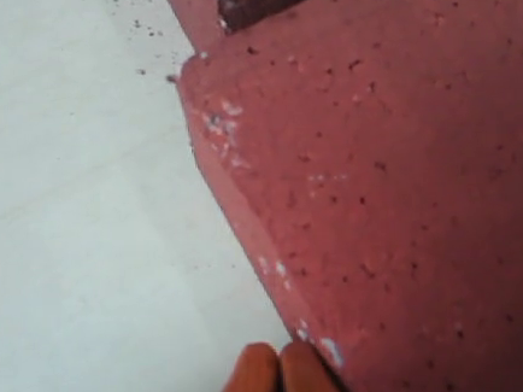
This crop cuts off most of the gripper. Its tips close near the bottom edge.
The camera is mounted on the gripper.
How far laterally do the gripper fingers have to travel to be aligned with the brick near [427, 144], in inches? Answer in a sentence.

The lateral shift required before the jaws line up with the brick near [427, 144] is 1.0 inches to the right.

